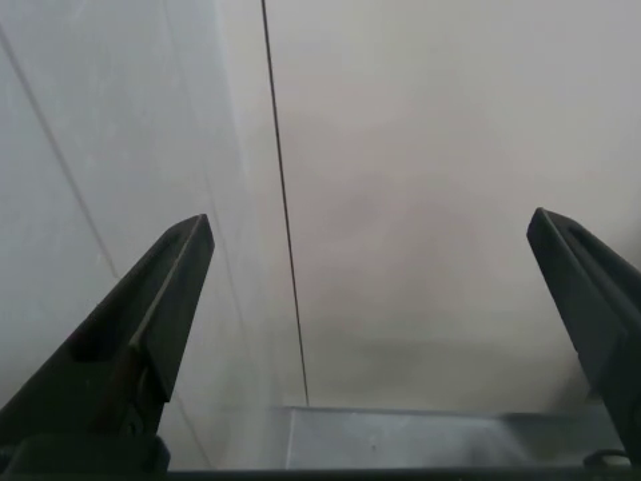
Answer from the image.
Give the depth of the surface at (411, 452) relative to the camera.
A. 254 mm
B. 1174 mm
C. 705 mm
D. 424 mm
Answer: C
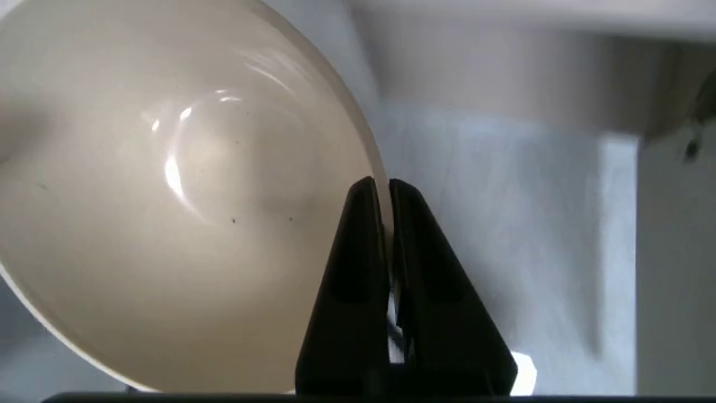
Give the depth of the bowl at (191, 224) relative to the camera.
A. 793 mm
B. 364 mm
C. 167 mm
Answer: C
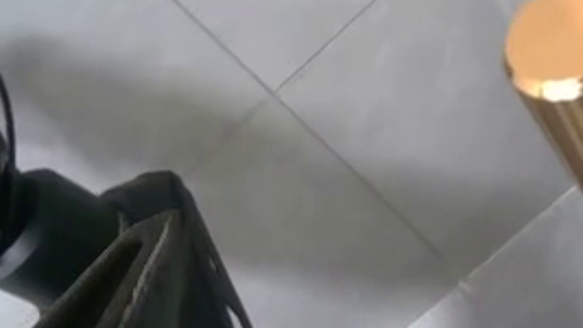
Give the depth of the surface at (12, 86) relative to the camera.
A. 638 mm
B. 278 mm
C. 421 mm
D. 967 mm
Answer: A
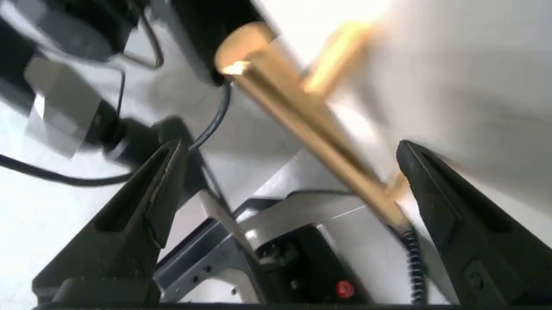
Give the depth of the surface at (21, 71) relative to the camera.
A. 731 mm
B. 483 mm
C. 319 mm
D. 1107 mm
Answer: C
